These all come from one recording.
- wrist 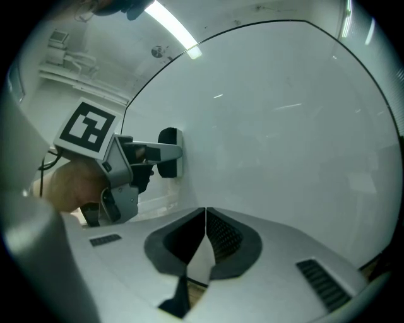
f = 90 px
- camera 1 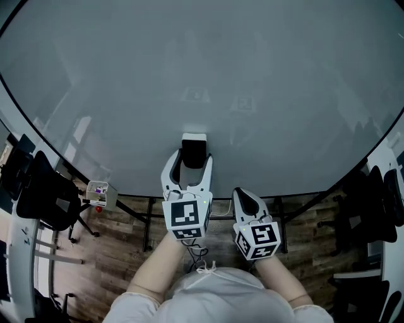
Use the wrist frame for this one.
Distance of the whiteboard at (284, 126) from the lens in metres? About 0.12m
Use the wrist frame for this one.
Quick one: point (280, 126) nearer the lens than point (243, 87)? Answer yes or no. Yes
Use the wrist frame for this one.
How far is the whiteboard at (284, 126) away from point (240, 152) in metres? About 0.08m
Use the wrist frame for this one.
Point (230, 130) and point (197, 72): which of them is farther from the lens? Point (197, 72)
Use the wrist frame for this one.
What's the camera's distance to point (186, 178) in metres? About 0.20m
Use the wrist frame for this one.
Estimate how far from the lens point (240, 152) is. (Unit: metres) About 0.15m
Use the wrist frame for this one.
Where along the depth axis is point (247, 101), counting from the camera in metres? About 0.15m
